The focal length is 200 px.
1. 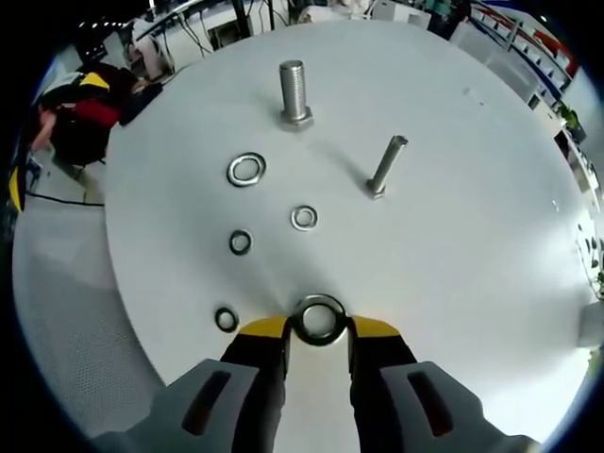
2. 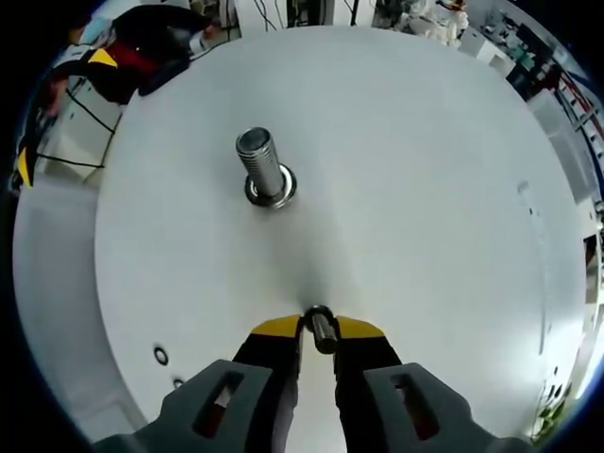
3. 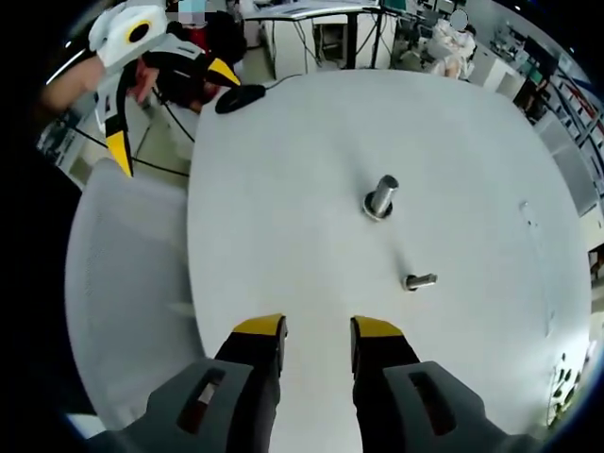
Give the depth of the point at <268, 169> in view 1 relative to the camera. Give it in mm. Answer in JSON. {"result_mm": 158}
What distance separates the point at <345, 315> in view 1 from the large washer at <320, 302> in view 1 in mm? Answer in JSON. {"result_mm": 19}
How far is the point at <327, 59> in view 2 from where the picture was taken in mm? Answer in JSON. {"result_mm": 205}
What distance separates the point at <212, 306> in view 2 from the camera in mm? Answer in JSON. {"result_mm": 132}
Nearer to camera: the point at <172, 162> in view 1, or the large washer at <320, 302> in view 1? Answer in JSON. {"result": "large washer at <320, 302> in view 1"}
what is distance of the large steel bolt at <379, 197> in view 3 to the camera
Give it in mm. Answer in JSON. {"result_mm": 193}
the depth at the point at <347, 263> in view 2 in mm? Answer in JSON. {"result_mm": 140}
